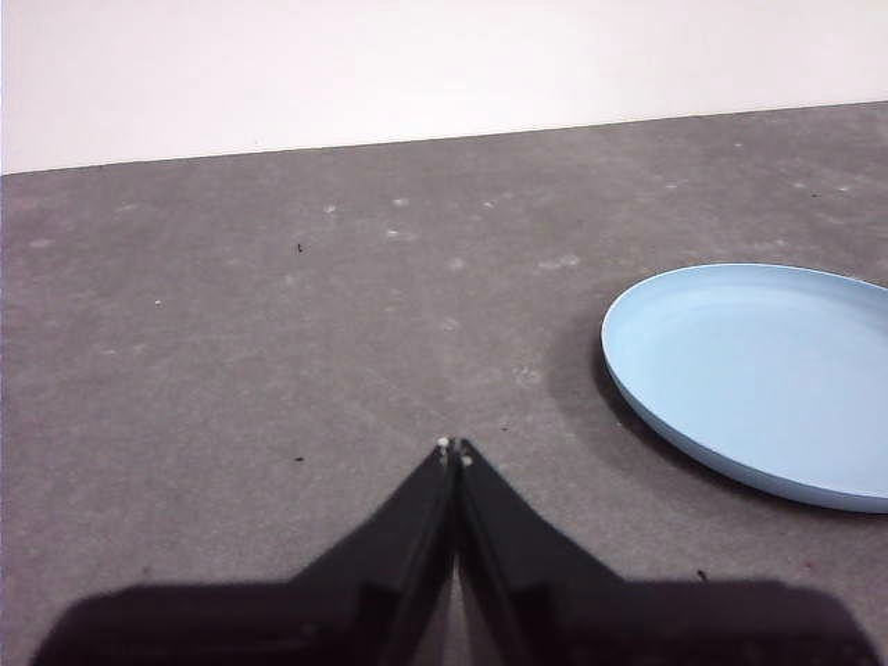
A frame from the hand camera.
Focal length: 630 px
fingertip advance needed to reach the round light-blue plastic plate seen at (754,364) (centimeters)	20.7
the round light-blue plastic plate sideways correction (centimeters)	16.5 to the right
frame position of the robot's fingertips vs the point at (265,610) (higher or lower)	higher
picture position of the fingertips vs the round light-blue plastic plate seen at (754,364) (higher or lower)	lower
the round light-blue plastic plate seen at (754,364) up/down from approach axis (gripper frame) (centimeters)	6.6 down
